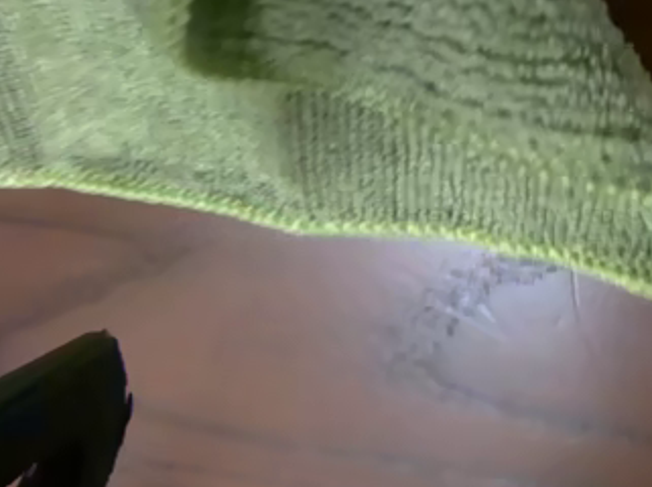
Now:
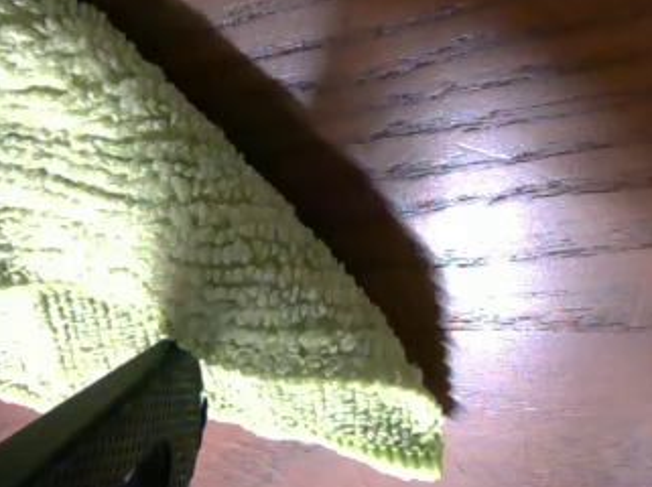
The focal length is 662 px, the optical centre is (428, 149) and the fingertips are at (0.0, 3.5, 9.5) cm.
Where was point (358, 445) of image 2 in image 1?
[611, 266]
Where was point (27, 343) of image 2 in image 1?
[255, 147]
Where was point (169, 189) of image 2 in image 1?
out of view
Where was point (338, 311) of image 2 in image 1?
[645, 121]
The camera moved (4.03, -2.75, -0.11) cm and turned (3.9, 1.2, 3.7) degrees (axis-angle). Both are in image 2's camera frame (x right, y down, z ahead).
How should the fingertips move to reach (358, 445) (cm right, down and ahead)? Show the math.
In image 1: (611, 266)
Lens distortion: small
Without the rotation = (611, 266) rotated by (-3.9, -1.2, -3.7) degrees = (607, 300)
Parallax in x = 607 - 358 = 249 px
Pixels from centre = 607 - 428 = 179 px
Depth = (focal length * move right - pixels from centre * move ahead) / parallax = (662 * 4.03 - 179 * (-0.11)) / 249 = (2667.86 - (-19.69)) / 249 = 2687.55 / 249 = 10.8 cm
Right of the camera = (x - centre x) * depth / focal length = (358 - 428) * 10.8 / 662 = -1.1 cm
Down from the camera = (y - centre y) * depth / focal length = (445 - 149) * 10.8 / 662 = 4.8 cm
Offset = (right, down, depth) - fingertips = (-1.1, 4.8, 10.8) - (0.0, 3.5, 9.5) = (-1.1, 1.3, 1.3) cm
Between the fingers? no
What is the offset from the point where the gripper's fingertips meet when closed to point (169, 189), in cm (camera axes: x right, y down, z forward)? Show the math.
In image 1: out of view, so can't triangulate
Estimated depth ~ 9.0 cm
Right of the camera = (x - centre x) * depth / focal length = (169 - 428) * 9.0 / 662 = -3.5 cm
Down from the camera = (y - centre y) * depth / focal length = (189 - 149) * 9.0 / 662 = 0.5 cm
Offset = (right, down, depth) - fingertips = (-3.5, 0.5, 9.0) - (0.0, 3.5, 9.5) = (-3.5, -3.0, -0.5) cm
Between the fingers? no
